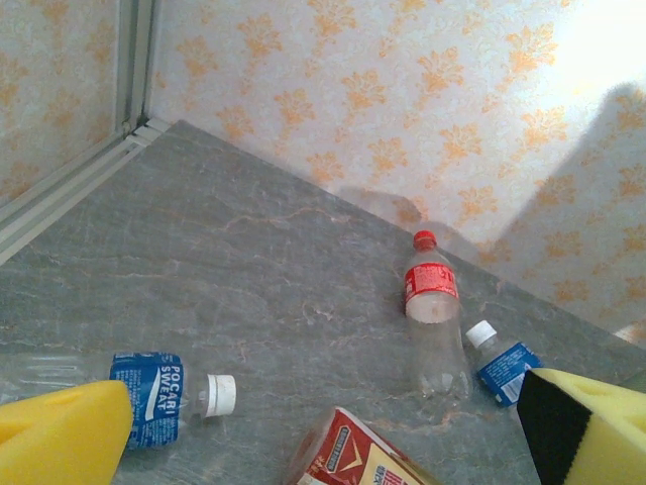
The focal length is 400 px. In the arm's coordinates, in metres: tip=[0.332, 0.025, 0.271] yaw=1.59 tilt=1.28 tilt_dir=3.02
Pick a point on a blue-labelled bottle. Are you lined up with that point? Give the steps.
Blue-labelled bottle: at (151, 397)
Going straight down, the gripper lands: below the picture
Offset right in the picture ≈ -0.038 m
Offset up in the picture ≈ 0.075 m
Picture right, in the arm's axes = (cos(yaw), sin(yaw)) = (cos(1.59), sin(1.59)) = (-0.019, 1.000)
Picture up, in the arm's axes = (-sin(yaw), cos(yaw)) = (-1.000, -0.019)
Move = offset right × picture right + offset up × picture up = -0.038 × (-0.019, 1.000) + 0.075 × (-1.000, -0.019) = (-0.074, -0.039) m
Goal = tip + move = (0.332, 0.025) + (-0.074, -0.039) = (0.258, -0.014) m
Length of the move = √((-0.074)² + (-0.039)²) = 0.084 m
Lined up (within 0.02 m)? 0.084 ≥ 0.02, so no
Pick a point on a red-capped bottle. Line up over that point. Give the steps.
Red-capped bottle: at (433, 303)
Going straight down, the gripper lands: below the picture
Offset right in the picture ≈ 0.231 m
Offset up in the picture ≈ 0.238 m
Picture right, in the arm's axes = (cos(yaw), sin(yaw)) = (cos(1.59), sin(1.59)) = (-0.019, 1.000)
Picture up, in the arm's axes = (-sin(yaw), cos(yaw)) = (-1.000, -0.019)
Move = offset right × picture right + offset up × picture up = 0.231 × (-0.019, 1.000) + 0.238 × (-1.000, -0.019) = (-0.242, 0.226) m
Goal = tip + move = (0.332, 0.025) + (-0.242, 0.226) = (0.090, 0.251) m
Length of the move = √((-0.242)² + 0.226²) = 0.331 m
Already lined up (within 0.02 m)? 0.331 ≥ 0.02, so no
